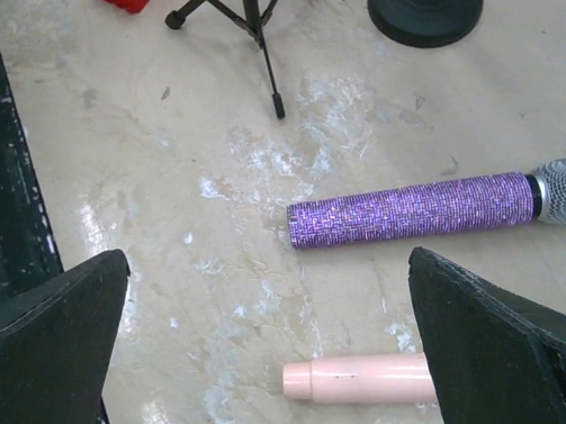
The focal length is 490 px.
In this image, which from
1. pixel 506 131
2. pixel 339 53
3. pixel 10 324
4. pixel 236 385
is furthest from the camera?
pixel 339 53

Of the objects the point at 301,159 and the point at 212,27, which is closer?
the point at 301,159

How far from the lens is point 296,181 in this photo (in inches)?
16.78

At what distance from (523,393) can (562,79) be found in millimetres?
440

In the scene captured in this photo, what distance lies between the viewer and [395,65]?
0.461 metres

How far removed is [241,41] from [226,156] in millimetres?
130

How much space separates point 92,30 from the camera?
0.503 m

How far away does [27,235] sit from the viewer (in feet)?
1.385

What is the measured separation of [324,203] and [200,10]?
0.263m

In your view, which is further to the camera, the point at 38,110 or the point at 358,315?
the point at 38,110

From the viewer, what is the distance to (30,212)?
16.94 inches

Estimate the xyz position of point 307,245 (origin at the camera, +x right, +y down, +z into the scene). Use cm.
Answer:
(1.9, 2.6, 38.3)

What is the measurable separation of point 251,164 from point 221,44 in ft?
0.458

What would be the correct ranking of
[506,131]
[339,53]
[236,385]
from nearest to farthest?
[236,385] → [506,131] → [339,53]

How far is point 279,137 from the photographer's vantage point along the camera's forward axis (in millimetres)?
443

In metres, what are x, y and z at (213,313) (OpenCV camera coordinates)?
(-0.056, 0.081, 0.391)

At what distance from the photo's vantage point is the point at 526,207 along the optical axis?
363mm

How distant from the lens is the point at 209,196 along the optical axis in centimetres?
42.7

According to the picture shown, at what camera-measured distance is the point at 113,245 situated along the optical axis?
41.7 centimetres

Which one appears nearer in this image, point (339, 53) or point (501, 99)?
point (501, 99)

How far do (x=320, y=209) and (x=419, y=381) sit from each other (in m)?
0.140

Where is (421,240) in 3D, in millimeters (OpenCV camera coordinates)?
(112, 23, 400)
